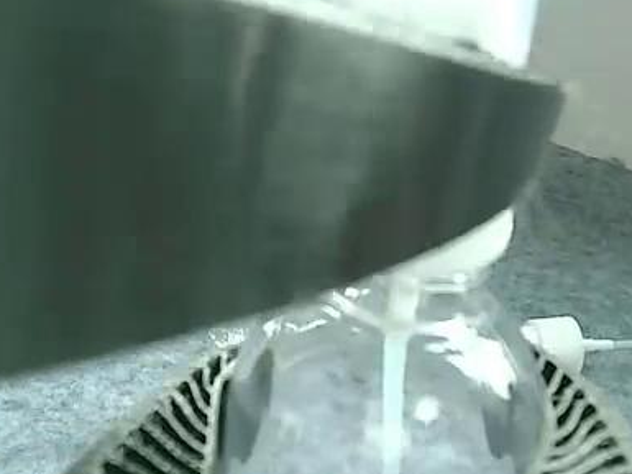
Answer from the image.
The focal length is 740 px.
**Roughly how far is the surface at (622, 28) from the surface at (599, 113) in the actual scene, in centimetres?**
5.2 cm

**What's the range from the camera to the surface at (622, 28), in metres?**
0.402 m

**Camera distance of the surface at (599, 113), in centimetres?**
43.2 cm

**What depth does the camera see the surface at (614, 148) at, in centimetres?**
43.8 cm

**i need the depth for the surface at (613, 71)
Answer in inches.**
16.4 in

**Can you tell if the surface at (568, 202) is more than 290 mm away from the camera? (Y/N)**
Y

